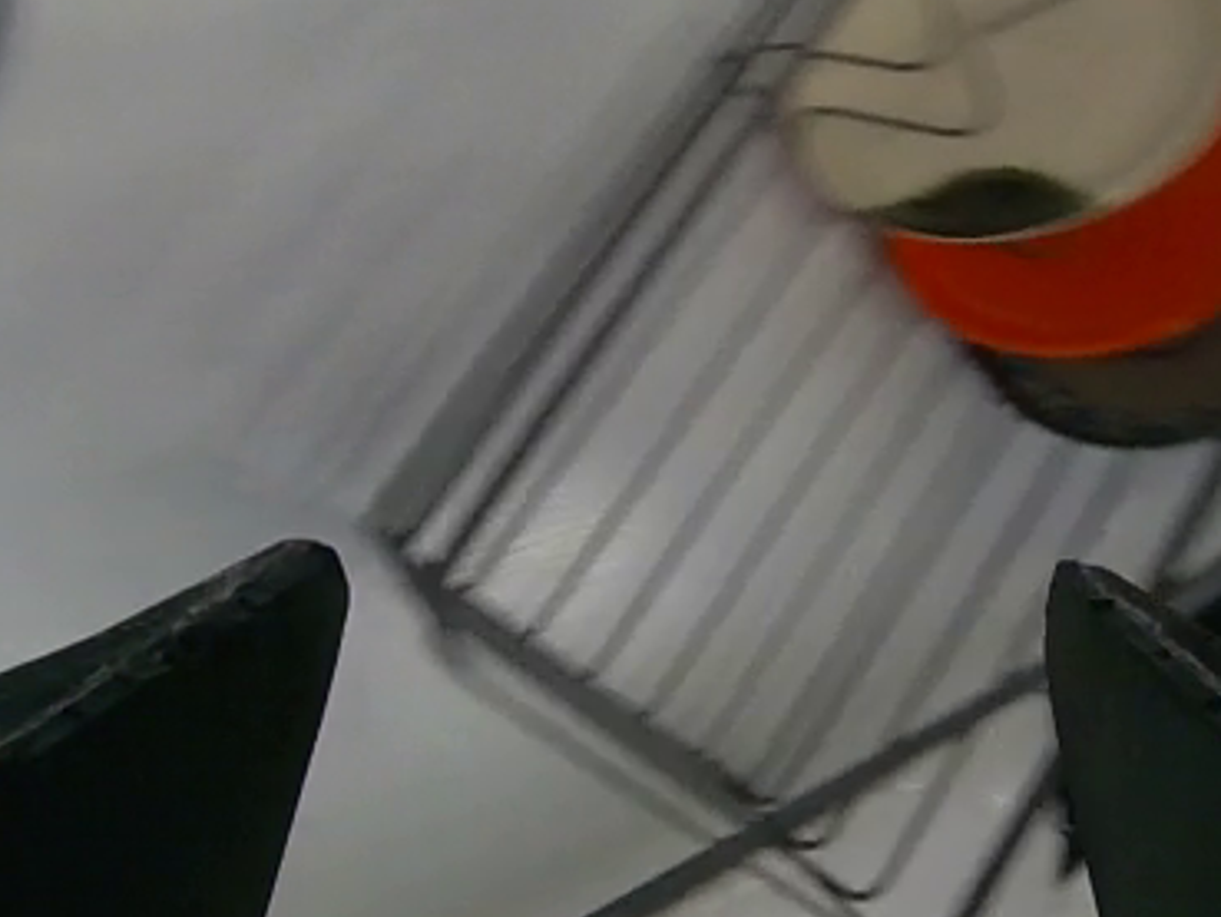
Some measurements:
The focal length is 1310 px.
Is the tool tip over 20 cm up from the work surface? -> Yes.
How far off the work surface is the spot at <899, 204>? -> 4 cm.
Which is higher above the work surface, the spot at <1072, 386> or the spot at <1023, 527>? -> The spot at <1072, 386>.
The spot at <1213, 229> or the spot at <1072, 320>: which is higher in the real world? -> The spot at <1213, 229>.
